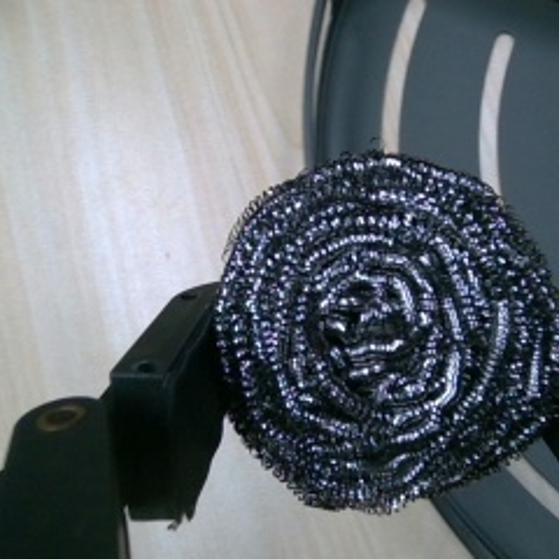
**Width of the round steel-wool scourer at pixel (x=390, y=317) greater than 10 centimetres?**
no

